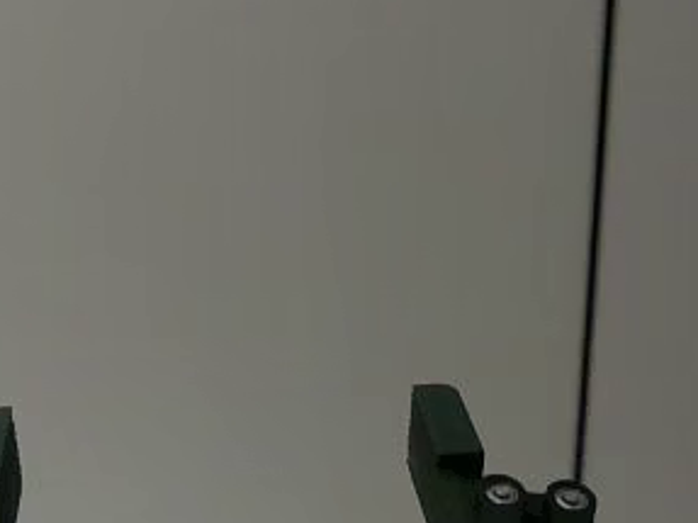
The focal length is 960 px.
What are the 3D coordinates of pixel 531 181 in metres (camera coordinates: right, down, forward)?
(0.068, -0.032, 0.381)

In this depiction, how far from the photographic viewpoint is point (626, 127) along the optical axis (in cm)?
36.8

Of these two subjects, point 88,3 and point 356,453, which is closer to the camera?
point 88,3

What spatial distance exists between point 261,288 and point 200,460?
9.7cm

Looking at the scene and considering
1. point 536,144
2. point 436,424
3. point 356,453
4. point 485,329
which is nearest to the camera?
point 436,424

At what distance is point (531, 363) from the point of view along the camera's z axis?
1.353 feet

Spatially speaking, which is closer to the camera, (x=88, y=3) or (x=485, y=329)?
(x=88, y=3)

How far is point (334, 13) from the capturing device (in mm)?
365

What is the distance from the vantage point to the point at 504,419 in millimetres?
424

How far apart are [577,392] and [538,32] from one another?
5.84 inches

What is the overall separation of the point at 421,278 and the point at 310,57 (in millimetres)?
102

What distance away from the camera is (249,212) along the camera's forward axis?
404 millimetres

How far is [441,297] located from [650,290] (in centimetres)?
7.8

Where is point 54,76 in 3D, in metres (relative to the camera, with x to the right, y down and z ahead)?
(-0.125, -0.078, 0.391)

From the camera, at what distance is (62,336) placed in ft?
1.46

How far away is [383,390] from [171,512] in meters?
0.13

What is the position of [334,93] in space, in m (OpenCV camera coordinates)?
(-0.006, -0.066, 0.378)

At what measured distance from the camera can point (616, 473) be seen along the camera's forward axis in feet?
1.40

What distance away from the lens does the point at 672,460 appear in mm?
420

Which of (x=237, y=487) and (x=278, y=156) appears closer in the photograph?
(x=278, y=156)

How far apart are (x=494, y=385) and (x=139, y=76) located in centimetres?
19.5

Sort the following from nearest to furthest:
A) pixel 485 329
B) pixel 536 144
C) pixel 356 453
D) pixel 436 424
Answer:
1. pixel 436 424
2. pixel 536 144
3. pixel 485 329
4. pixel 356 453

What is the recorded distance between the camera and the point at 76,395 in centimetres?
45.5
